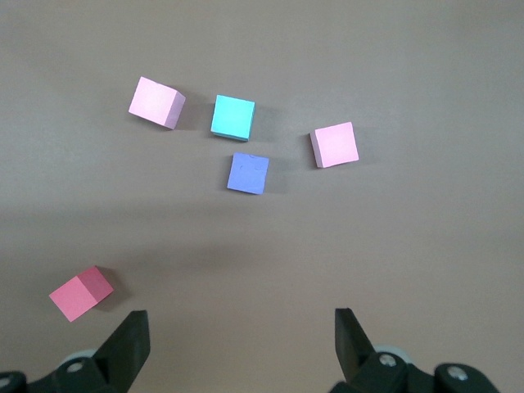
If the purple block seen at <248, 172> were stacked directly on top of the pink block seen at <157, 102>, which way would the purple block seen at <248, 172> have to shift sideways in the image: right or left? left
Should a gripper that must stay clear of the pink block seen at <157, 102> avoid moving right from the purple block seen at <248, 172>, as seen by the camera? no
